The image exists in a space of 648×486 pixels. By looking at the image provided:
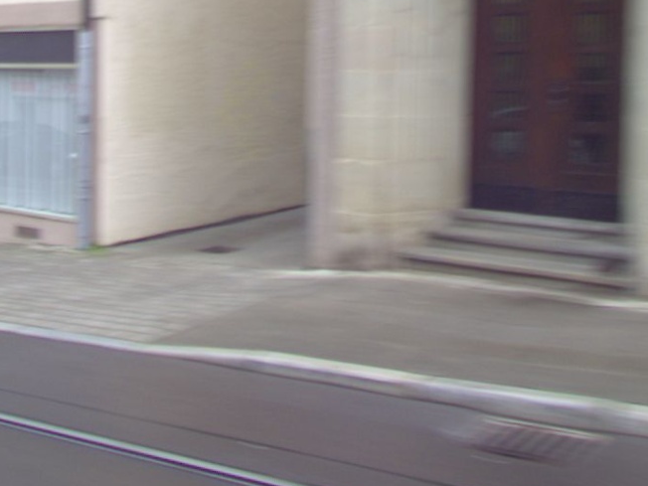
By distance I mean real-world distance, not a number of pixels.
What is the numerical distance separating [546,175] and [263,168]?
5169 mm

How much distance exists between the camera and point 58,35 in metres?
11.0

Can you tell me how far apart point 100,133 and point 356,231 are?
139 inches

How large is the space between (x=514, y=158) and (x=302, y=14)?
5.53 meters

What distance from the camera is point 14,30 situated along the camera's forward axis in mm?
11426

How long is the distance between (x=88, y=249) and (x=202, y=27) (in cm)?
312

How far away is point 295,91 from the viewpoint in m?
13.8

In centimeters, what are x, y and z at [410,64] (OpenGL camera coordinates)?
(76, 153, -872)

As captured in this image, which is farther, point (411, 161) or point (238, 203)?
point (238, 203)

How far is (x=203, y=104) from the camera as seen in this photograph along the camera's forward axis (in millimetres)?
12161

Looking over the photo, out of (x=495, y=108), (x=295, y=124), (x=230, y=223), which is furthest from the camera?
(x=295, y=124)

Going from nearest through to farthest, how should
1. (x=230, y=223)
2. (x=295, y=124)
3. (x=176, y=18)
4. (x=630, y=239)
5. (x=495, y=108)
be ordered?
(x=630, y=239), (x=495, y=108), (x=176, y=18), (x=230, y=223), (x=295, y=124)

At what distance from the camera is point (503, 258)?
8528 mm

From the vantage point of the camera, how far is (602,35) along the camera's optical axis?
8.60 meters

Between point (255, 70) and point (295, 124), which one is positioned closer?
point (255, 70)

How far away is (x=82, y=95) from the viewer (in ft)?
35.2

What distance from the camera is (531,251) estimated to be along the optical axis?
28.5ft

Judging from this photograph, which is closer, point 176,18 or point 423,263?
point 423,263

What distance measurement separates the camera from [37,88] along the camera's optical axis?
11.5 m

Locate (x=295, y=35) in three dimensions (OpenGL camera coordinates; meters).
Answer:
(-0.40, 2.82, -13.69)

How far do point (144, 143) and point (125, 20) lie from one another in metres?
1.42

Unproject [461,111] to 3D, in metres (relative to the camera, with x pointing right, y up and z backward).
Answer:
(1.25, 1.17, -9.14)

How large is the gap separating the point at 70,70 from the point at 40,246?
1990mm
